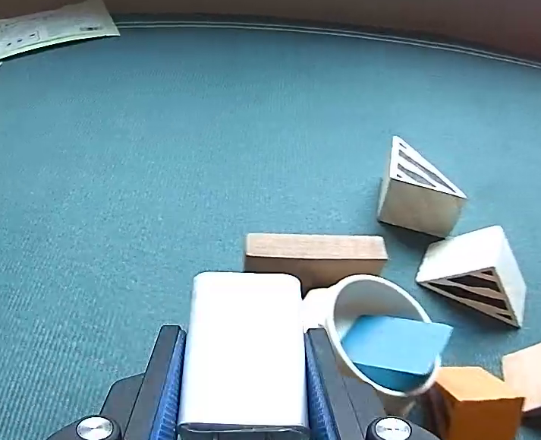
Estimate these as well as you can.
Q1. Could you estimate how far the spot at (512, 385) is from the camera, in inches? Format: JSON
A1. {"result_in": 6.9}

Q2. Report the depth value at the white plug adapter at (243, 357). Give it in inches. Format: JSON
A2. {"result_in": 4.1}

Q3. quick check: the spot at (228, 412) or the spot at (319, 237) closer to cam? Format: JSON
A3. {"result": "spot at (228, 412)"}

